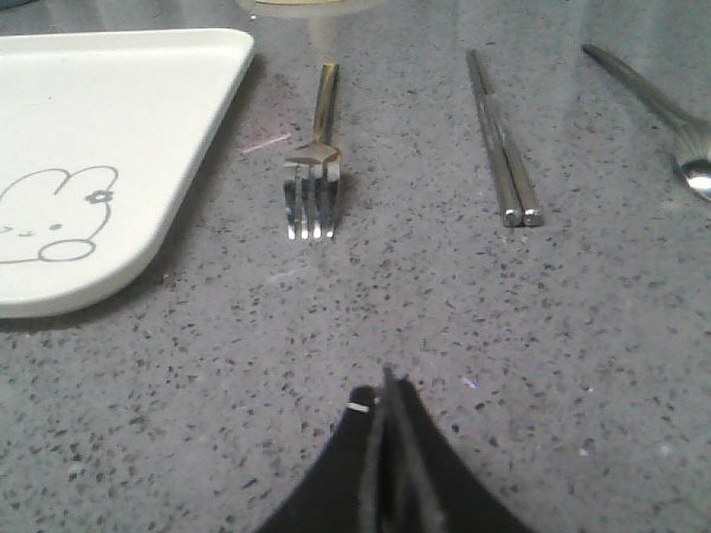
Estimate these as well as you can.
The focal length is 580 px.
* **the tray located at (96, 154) distance (gripper tips):** 0.229 meters.
* **the silver fork fingertip range:** 0.133 meters.
* **hand lateral shift for the spoon:** 0.133 meters right.
* **the spoon forward distance from tips along the tool axis:** 0.156 meters.
* **Hand cam up/down from the gripper's centerline for the spoon:** Up.
